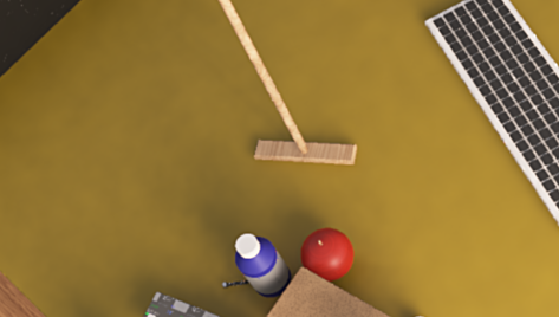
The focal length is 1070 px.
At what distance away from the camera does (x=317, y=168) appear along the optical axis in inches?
64.77

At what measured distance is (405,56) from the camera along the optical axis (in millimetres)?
1700

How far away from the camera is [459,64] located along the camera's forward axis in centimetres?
164.7

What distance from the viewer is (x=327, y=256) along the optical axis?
58.76 inches

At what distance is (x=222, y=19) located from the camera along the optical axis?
1.84 meters

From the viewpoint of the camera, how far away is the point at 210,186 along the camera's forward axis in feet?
5.53

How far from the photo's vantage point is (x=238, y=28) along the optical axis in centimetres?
137.7

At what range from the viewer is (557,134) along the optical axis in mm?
1541
